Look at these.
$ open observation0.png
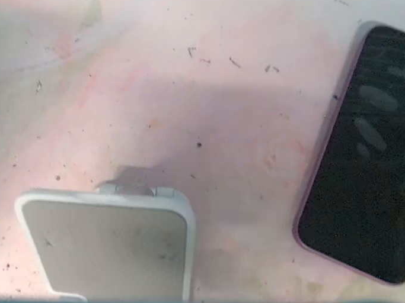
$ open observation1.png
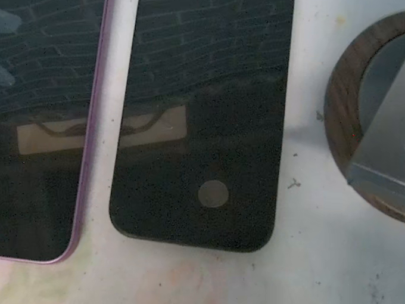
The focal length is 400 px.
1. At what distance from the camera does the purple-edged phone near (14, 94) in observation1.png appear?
about 18.2 cm
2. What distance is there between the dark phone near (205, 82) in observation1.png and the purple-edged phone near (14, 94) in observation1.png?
about 8.7 cm
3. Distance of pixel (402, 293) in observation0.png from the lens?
about 25.5 cm
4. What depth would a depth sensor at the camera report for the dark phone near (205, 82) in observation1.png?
about 18.7 cm
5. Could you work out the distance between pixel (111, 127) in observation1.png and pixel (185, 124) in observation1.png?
about 3.5 cm
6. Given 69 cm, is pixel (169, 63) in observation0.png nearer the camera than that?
yes
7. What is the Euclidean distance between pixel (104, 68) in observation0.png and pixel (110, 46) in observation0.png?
about 1.7 cm
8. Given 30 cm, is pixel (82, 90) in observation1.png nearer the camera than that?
yes
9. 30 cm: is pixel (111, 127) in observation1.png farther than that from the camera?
no
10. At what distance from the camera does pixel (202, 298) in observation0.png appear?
about 24.5 cm
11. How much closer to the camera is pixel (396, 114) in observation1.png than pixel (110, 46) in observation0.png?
14.3 cm
